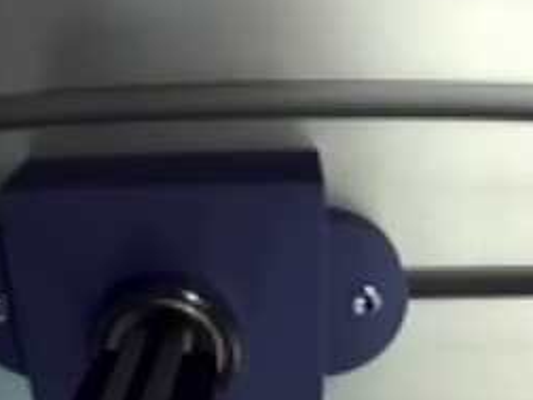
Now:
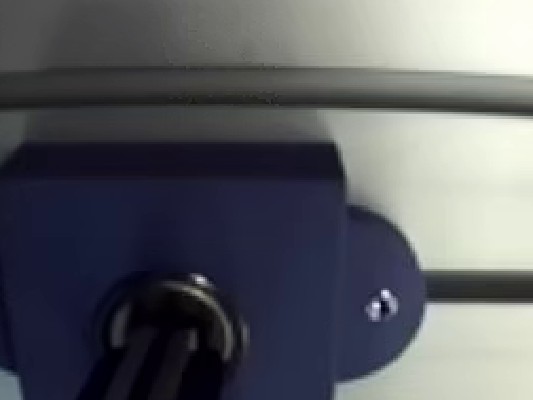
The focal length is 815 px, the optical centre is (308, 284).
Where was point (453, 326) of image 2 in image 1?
[435, 321]
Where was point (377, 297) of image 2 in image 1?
[361, 293]
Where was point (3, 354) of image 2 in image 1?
[14, 358]
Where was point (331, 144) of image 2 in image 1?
[312, 152]
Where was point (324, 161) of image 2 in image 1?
[304, 167]
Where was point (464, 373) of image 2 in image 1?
[449, 366]
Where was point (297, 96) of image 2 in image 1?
[280, 108]
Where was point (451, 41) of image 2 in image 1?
[422, 52]
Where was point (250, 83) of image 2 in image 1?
[237, 98]
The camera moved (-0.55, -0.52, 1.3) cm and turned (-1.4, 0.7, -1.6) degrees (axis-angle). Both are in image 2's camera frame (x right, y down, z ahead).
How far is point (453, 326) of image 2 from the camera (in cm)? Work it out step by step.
Same point in image 1: (435, 321)
Lens distortion: small
Without the rotation = (435, 321) rotated by (1.4, -0.7, 1.6) degrees = (424, 304)
Disparity in x = 424 − 453 = -29 px
Pixels from centre = 424 − 308 = 116 px
Depth = (focal length × move right − pixels from centre × move ahead) / disparity = (815 × (-0.55) − 116 × 1.3) / (-29) = (-448.25 − 150.8) / (-29) = -599.05 / (-29) = 20.7 cm
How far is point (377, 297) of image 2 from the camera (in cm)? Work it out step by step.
Same point in image 1: (361, 293)
Lens distortion: small
Without the rotation = (361, 293) rotated by (1.4, -0.7, 1.6) degrees = (351, 274)
Disparity in x = 351 − 377 = -26 px
Pixels from centre = 351 − 308 = 43 px
Depth = (focal length × move right − pixels from centre × move ahead) / disparity = (815 × (-0.55) − 43 × 1.3) / (-26) = (-448.25 − 55.9) / (-26) = -504.15 / (-26) = 19.4 cm
